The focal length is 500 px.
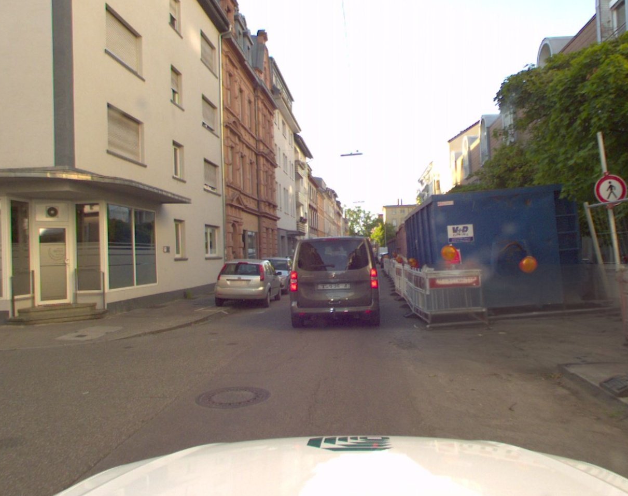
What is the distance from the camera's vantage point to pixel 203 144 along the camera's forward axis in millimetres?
21563

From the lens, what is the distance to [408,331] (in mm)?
9531

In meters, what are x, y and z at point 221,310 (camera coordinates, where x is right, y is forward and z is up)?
(-2.55, 14.32, -1.75)

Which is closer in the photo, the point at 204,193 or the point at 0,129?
the point at 0,129

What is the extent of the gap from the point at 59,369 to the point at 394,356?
468 centimetres

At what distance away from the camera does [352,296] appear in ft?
32.2

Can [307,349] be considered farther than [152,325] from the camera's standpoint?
No

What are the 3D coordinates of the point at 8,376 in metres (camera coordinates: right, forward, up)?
(-4.00, 6.87, -1.67)

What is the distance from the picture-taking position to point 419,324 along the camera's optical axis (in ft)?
33.8

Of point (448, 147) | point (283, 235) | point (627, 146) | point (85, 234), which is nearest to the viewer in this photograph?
point (627, 146)

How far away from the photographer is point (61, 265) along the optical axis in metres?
13.4

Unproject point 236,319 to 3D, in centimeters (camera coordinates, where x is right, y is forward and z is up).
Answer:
(-192, 1274, -176)

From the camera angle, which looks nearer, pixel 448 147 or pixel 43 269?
pixel 43 269

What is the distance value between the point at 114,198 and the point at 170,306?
3680mm

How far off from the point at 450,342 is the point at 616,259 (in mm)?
18862

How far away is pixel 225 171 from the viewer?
24476 millimetres

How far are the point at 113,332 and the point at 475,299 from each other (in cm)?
753

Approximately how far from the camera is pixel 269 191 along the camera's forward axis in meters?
33.9

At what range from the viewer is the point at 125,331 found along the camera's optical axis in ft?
35.6

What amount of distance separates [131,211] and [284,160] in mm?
28051

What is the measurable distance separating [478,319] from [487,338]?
1.31 meters

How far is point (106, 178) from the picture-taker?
12.2 meters

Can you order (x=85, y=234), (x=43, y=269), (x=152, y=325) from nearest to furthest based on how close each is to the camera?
(x=152, y=325), (x=43, y=269), (x=85, y=234)
